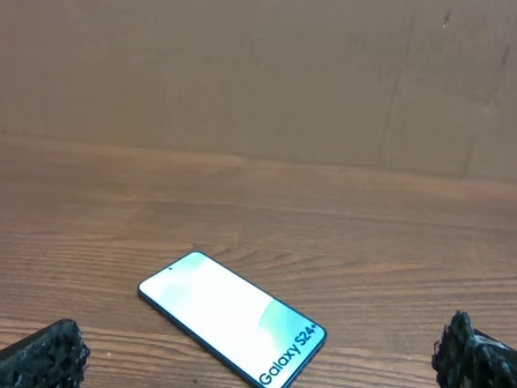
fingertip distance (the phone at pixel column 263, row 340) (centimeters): 21
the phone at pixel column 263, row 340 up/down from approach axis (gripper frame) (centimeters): down 15
